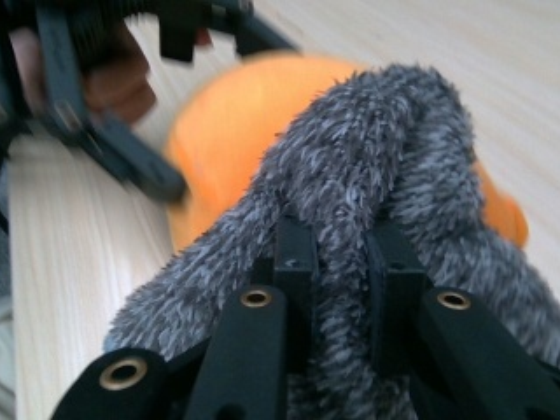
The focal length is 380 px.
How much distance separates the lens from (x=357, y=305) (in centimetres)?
8.0

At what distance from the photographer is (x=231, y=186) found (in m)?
0.12

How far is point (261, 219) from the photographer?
0.306 ft

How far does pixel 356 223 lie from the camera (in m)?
0.09

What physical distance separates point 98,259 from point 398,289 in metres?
0.21

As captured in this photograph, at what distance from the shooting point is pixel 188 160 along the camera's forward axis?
0.14 m

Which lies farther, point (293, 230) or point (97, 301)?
point (97, 301)

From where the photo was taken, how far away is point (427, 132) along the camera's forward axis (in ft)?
0.32

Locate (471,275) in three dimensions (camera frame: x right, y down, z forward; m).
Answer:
(0.044, 0.015, 0.086)

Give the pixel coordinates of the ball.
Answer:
(247, 123)

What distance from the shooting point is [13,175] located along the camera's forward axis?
29.5 centimetres

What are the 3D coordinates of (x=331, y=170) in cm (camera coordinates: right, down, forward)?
(1.2, -0.9, 8.9)

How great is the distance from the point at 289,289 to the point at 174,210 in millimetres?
88

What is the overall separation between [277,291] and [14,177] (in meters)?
0.30

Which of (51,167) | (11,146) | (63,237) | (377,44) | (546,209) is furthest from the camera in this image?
(377,44)

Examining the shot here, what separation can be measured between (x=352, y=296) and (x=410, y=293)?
14 millimetres

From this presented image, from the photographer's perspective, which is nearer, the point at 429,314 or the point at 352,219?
the point at 429,314

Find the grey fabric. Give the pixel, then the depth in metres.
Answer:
[377,149], 0.090 metres

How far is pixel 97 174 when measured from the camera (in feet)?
0.94
